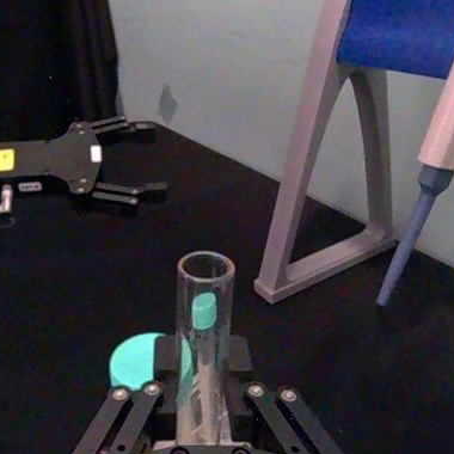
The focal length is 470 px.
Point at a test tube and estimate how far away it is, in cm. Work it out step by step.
Location: (203, 272)
Edge pixels: (177, 347), (227, 348)
Size in pixels = sqrt((227 - 177)^2 + (348 - 347)^2) = 50 px
True size ≈ 1.5 cm
Distance from the camera = focal length * true size / size in pixels = 470 * 1.5 / 50 = 14.1 cm
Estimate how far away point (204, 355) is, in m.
0.140
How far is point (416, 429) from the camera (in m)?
0.297
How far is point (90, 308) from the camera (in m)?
0.421
